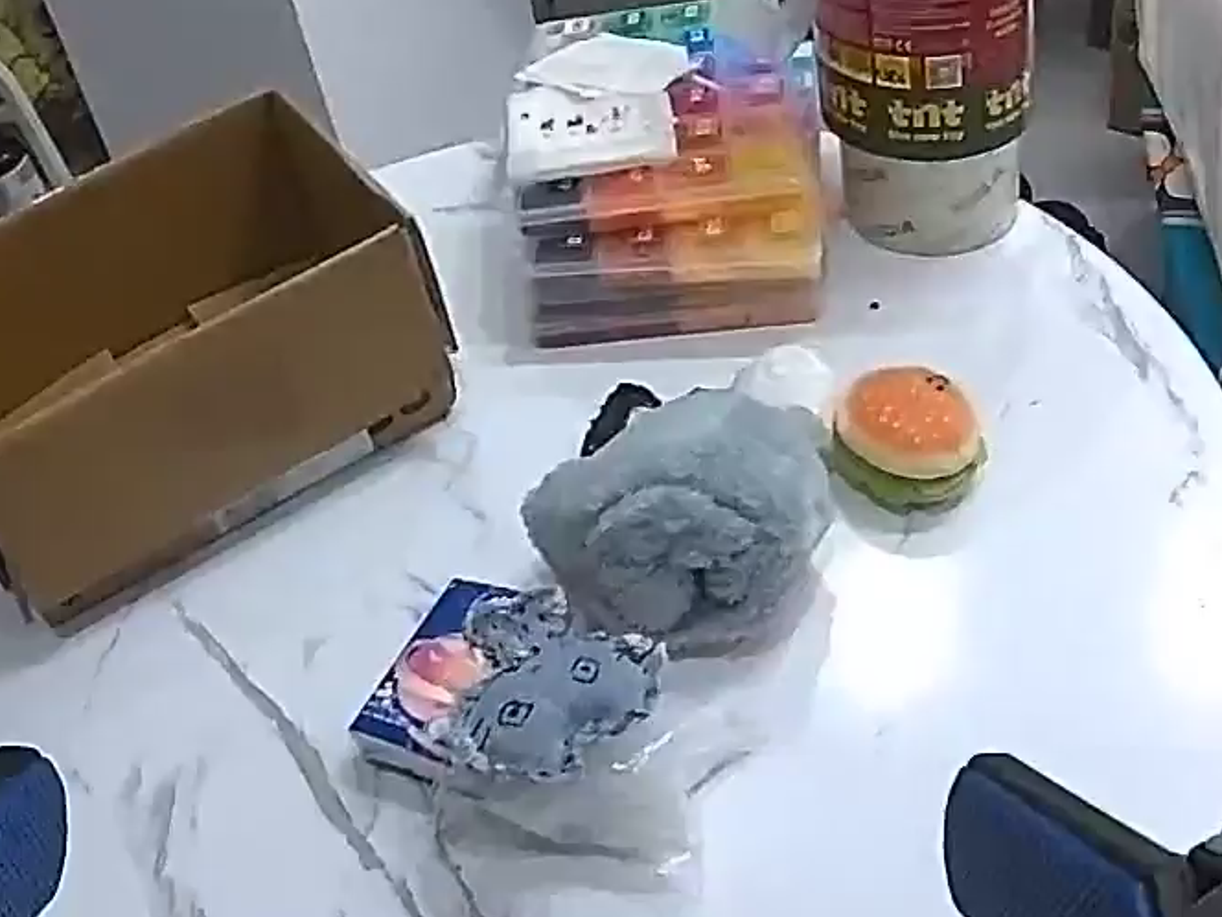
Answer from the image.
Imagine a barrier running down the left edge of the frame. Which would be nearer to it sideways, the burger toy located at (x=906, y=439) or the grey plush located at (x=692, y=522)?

the grey plush

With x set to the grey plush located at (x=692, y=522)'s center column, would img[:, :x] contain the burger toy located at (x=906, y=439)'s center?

no

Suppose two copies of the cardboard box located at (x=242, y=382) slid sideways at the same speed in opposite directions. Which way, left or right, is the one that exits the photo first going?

left

